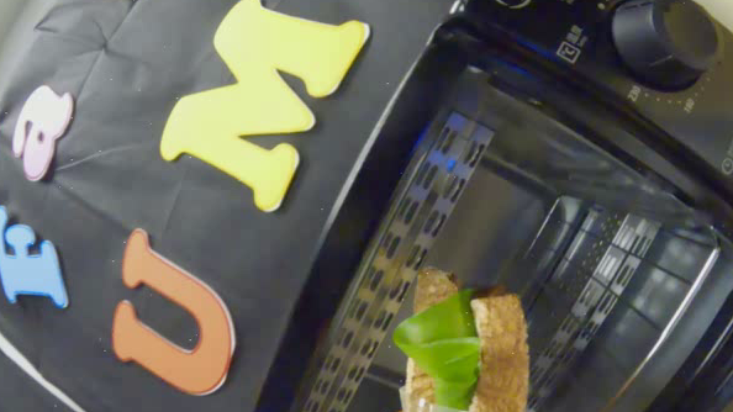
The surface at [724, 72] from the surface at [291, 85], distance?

About 23.4 inches.

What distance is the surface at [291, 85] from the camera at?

About 23.7 inches.

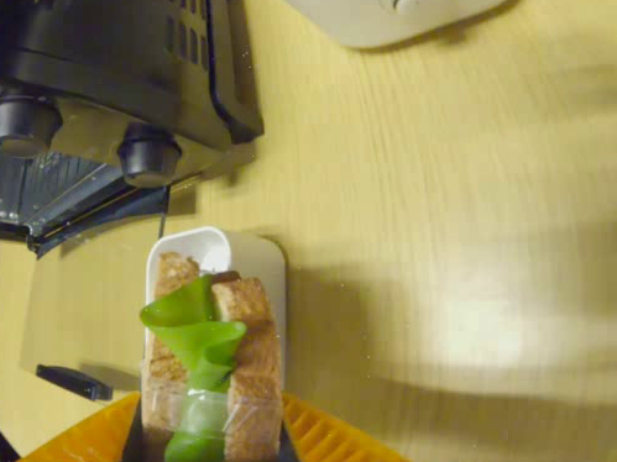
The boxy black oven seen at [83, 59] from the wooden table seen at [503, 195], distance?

About 7.8 inches.

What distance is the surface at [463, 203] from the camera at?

About 6.7 inches.

